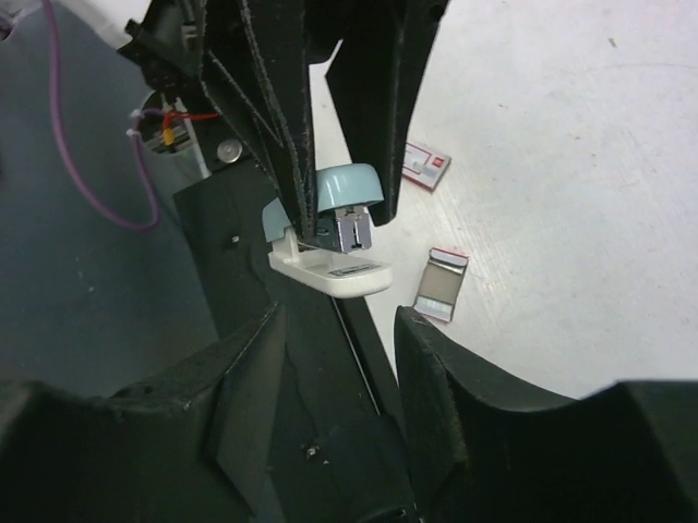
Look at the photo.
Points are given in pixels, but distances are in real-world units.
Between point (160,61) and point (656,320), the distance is 20.7 in.
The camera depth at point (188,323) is 19.3 in.
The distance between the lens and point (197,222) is 19.7 in.
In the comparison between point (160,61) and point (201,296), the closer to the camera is point (160,61).
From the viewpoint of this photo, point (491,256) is 17.2 in away.
